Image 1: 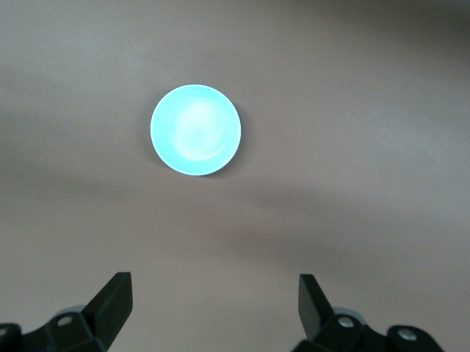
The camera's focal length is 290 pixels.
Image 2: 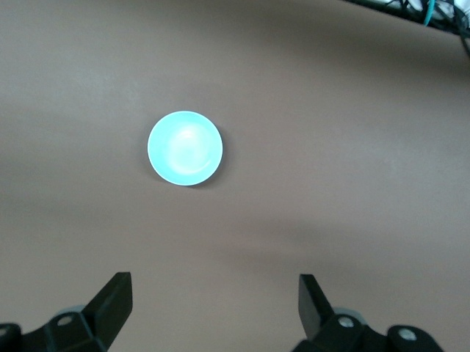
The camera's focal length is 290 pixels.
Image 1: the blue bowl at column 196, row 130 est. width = 12.2 cm
